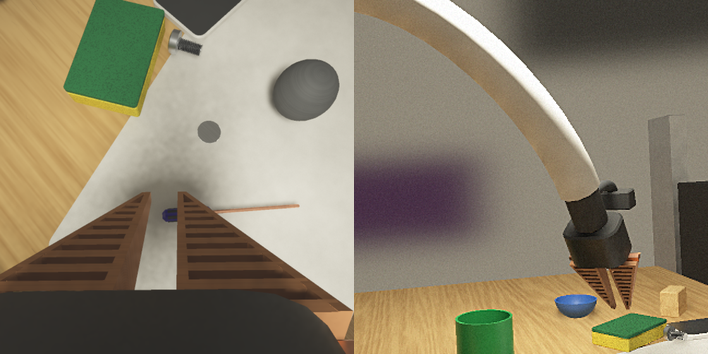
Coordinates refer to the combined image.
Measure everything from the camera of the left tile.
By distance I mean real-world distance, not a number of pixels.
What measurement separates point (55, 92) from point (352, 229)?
330mm

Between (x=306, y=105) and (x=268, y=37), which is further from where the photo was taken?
(x=268, y=37)

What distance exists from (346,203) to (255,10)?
0.236m

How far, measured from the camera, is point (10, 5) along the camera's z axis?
0.843 ft

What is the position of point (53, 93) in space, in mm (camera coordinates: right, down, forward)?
(-129, -87, 239)

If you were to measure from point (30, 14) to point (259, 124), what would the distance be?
28.2 cm

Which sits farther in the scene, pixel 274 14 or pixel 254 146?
pixel 274 14

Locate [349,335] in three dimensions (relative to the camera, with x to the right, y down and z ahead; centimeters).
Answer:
(81.0, 74.2, 106.4)

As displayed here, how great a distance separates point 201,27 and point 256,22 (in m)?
0.068

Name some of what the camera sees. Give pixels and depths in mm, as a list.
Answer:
- sponge [116,56]: 218 mm
- ball [306,90]: 191 mm
- coin [208,131]: 233 mm
- screwdriver [171,212]: 207 mm
- bolt [183,44]: 235 mm

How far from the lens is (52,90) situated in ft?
0.786

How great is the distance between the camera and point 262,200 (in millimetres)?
223

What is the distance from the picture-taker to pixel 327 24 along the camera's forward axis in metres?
0.262

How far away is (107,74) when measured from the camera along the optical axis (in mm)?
215

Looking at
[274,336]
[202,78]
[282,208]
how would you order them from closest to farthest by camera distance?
[274,336] < [282,208] < [202,78]

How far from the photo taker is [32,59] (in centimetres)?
24.5

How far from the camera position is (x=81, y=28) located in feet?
0.832

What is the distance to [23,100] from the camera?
0.776 feet
